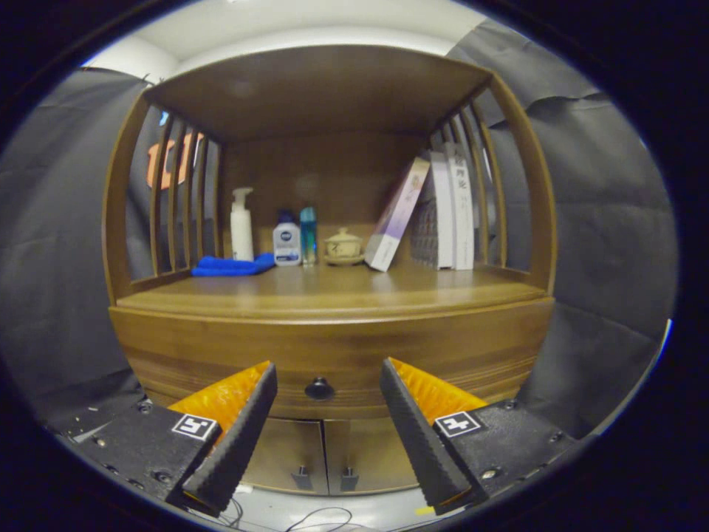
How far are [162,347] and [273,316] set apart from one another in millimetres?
149

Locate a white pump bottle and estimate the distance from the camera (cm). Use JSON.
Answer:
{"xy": [242, 225], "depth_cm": 46.9}

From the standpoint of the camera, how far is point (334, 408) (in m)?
0.206

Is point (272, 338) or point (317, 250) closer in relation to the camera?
point (272, 338)

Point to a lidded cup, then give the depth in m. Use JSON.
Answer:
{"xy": [343, 244], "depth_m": 0.479}

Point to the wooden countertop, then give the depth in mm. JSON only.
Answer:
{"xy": [330, 291], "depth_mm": 283}

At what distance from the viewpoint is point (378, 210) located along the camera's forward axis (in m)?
0.558

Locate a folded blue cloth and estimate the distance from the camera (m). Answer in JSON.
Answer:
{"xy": [232, 266], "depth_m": 0.406}

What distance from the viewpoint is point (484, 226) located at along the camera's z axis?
0.368m

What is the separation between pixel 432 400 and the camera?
0.095m

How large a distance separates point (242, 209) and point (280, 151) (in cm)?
20.7

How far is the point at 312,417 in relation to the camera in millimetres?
205

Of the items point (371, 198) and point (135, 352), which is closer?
point (135, 352)

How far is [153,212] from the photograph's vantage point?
28.0 centimetres

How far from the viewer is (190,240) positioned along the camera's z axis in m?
0.403

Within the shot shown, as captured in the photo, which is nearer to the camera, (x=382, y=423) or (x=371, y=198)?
(x=382, y=423)

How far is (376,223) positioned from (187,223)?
414 mm

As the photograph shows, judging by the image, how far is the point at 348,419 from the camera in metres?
0.208

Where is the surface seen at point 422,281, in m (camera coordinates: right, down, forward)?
(0.094, 0.024, 0.323)

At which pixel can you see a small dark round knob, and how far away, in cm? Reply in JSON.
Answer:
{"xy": [320, 389], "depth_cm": 19.3}

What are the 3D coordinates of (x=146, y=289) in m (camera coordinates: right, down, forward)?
(-0.308, 0.037, 0.261)

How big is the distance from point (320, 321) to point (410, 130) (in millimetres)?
562
